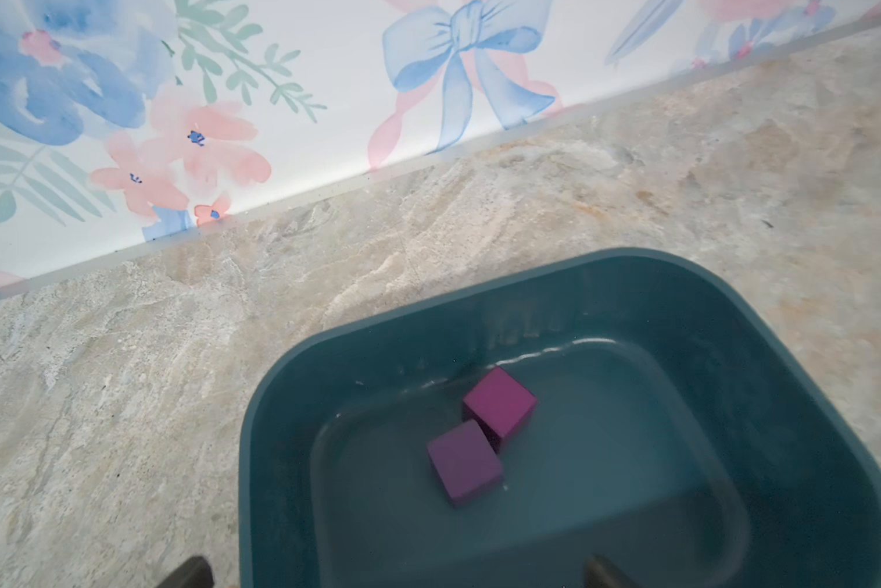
Q: Could a parallel gripper set to 4 cm close around the purple brick near x=462, y=458? (Y/N)
A: Y
